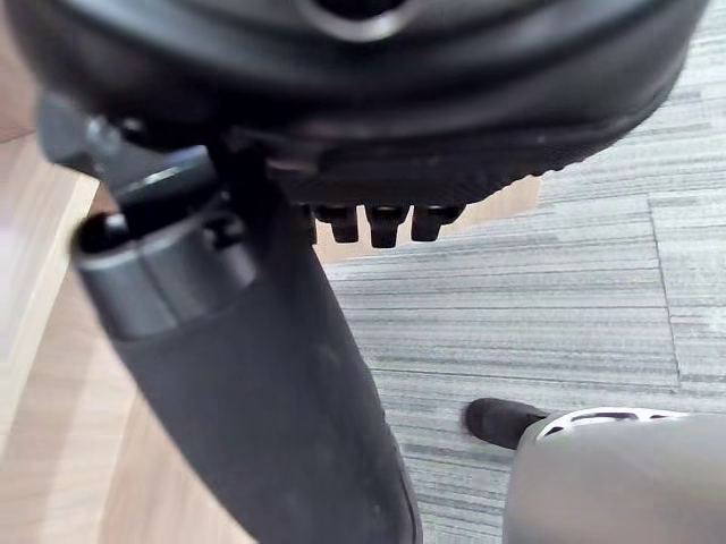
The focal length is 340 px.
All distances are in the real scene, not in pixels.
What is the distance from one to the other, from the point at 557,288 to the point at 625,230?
0.475 ft

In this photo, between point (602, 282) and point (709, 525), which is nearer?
point (709, 525)

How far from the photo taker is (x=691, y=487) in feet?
0.381

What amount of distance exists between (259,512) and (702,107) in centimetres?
86.5

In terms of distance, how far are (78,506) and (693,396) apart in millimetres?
1011

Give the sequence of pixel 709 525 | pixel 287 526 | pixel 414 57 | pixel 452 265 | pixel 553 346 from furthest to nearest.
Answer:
1. pixel 452 265
2. pixel 553 346
3. pixel 709 525
4. pixel 287 526
5. pixel 414 57

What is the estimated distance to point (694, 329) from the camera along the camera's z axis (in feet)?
1.611

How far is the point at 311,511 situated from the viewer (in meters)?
0.071

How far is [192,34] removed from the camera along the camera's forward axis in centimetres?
3.8

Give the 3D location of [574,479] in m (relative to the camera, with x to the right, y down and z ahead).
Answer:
(0.093, 0.094, 0.156)

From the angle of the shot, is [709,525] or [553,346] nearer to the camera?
[709,525]

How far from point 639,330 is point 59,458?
3.156 feet

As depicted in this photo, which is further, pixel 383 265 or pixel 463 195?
pixel 383 265

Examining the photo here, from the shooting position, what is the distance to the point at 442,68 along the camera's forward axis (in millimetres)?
43

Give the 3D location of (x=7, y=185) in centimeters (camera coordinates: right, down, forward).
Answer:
(-40.9, -10.0, 37.9)

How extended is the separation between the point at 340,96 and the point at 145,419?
2.773ft

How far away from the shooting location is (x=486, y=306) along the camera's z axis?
1.980ft

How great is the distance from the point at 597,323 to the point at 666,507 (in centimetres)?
49.1

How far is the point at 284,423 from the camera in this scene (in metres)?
0.063

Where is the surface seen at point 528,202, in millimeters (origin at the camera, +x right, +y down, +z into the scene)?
(256, -117, 558)

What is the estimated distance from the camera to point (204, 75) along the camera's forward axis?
41mm

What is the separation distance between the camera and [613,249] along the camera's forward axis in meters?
0.564

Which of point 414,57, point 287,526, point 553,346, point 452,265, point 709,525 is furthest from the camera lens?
point 452,265
